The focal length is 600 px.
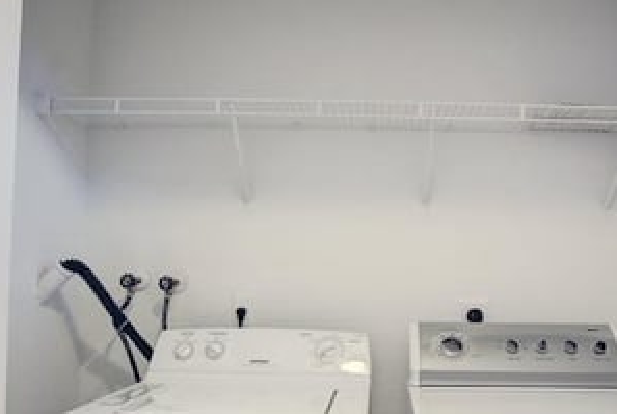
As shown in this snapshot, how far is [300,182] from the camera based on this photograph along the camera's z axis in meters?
2.28

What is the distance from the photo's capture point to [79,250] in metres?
2.30

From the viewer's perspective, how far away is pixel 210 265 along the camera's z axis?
2282 millimetres

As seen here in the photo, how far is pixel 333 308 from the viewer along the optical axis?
221cm

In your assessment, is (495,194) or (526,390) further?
(495,194)

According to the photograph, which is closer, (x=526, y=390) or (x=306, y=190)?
(x=526, y=390)

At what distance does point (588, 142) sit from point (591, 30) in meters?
0.43

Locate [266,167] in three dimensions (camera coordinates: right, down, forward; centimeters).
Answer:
(-15, -14, 230)

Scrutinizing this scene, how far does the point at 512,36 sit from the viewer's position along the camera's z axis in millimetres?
2271

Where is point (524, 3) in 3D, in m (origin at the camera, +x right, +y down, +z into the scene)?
(0.83, -0.77, 2.28)

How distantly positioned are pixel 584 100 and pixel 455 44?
0.53m

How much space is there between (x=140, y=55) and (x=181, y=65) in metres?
0.16

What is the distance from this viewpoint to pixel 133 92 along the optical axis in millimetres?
2407

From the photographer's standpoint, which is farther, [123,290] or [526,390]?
[123,290]

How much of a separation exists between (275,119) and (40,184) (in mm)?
810

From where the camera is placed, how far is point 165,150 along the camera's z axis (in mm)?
2357

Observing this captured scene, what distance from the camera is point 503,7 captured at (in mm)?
2286

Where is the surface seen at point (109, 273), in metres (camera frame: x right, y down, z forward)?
(-0.74, 0.26, 2.32)

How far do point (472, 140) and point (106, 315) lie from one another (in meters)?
1.52

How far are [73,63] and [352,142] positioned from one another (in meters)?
1.03

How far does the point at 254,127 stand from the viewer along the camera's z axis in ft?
7.60
